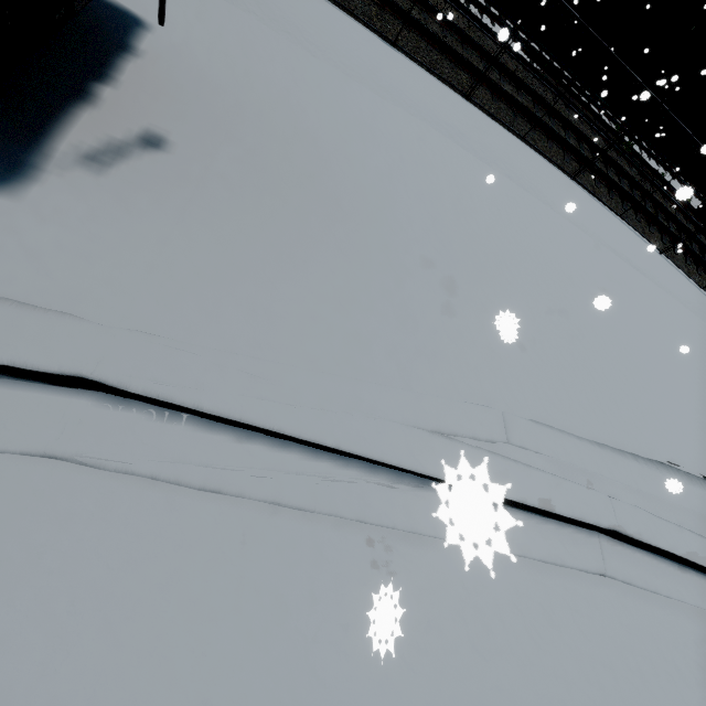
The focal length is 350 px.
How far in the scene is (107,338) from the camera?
6.84 ft

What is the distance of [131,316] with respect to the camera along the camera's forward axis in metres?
2.23

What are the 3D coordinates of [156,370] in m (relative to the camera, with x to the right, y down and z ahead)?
(-1.19, 0.10, 2.12)

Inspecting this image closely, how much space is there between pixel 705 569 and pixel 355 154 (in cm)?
667

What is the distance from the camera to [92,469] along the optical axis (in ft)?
6.61

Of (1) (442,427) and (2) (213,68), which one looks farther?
(2) (213,68)

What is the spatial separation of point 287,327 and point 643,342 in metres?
6.65

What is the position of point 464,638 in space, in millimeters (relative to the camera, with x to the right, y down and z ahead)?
(829, 2111, 2613)

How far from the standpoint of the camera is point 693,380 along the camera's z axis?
6633 mm

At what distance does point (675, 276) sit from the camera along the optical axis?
1033cm

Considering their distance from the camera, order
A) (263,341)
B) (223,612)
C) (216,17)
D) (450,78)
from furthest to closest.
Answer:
1. (450,78)
2. (216,17)
3. (263,341)
4. (223,612)

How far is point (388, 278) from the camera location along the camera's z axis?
362 centimetres

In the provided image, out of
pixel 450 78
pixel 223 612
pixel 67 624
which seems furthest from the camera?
pixel 450 78

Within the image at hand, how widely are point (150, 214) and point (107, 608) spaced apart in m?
2.49

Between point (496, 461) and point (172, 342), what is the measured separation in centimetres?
280

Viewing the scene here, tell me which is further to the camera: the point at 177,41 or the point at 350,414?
the point at 177,41

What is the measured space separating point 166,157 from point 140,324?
1617 mm

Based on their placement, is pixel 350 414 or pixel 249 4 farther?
pixel 249 4

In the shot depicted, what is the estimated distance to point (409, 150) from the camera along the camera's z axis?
204 inches

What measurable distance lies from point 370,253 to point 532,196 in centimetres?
499

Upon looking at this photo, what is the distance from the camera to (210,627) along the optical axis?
195cm

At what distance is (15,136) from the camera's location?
7.84 feet

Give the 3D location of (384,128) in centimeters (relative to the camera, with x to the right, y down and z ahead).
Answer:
(45, -323, 508)
